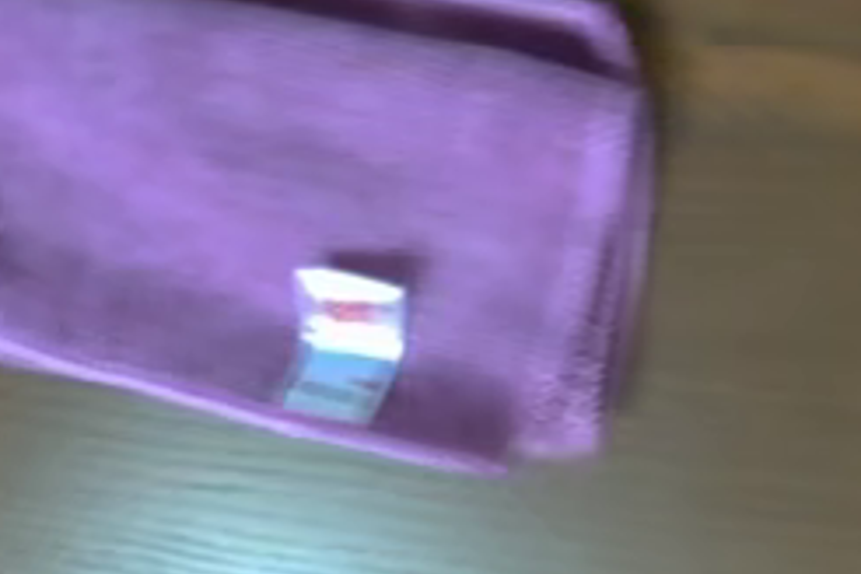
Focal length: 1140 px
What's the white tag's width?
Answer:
2.4cm
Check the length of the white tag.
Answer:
3.6cm
